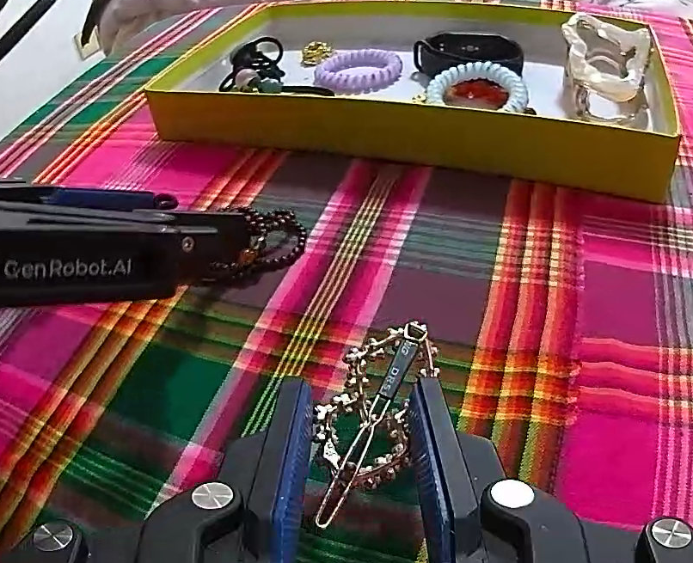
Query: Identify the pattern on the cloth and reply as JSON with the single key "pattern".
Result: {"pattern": "plaid"}
Query: Can you tell me whether pixel [294, 412] or the point seen at [372, 419] is closer to the camera? Answer in a sentence.
Result: Pixel [294, 412] is closer to the camera.
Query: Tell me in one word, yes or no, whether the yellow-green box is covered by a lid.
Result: No
Query: Camera-to-pixel [313, 70] range? (Unit: centimeters) Tell me briefly.
Result: About 33.2 cm from the camera.
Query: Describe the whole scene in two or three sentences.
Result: Two dark grippers are working over a surface covered with a bright plaid cloth. The nearer one has its blue-lined jaws around a beaded item with a small dark tag, while the other, at the left, holds a loop of dark beads. Behind them is an open, shallow yellow-green box holding coiled bands, a black band and other small accessories.
